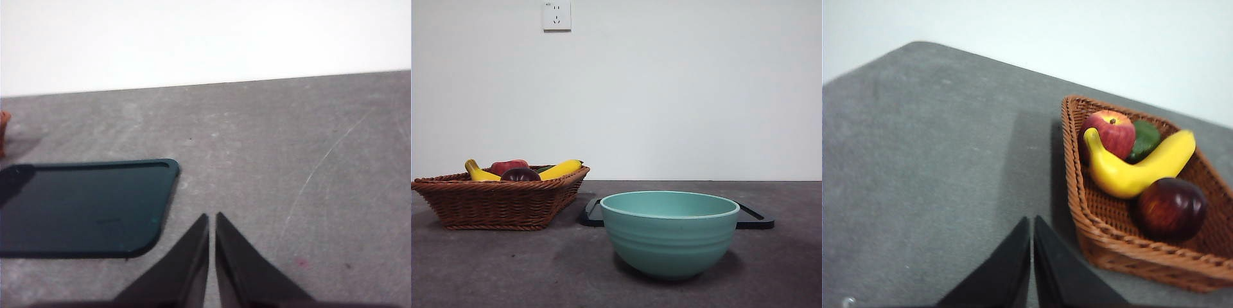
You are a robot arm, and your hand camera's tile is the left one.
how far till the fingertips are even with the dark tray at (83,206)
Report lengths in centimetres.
19 cm forward.
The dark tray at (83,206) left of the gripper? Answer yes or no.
yes
